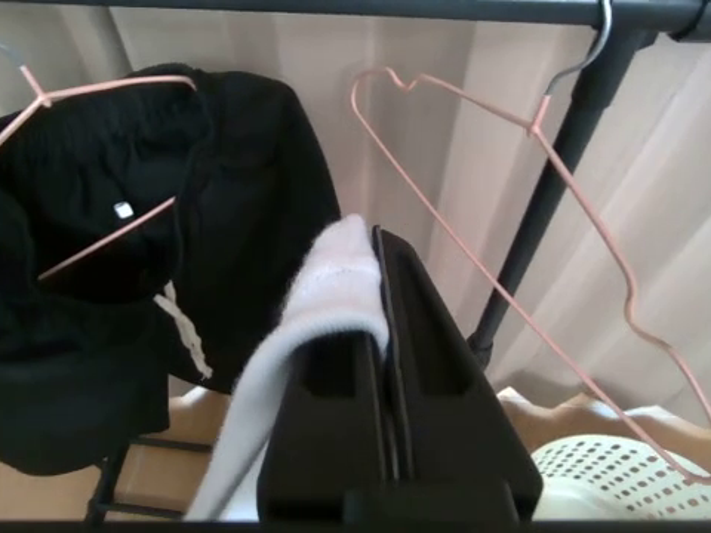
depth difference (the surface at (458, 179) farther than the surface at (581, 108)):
39.5 cm
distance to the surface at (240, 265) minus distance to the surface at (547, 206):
19.0 cm
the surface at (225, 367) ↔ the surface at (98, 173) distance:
30.4 cm
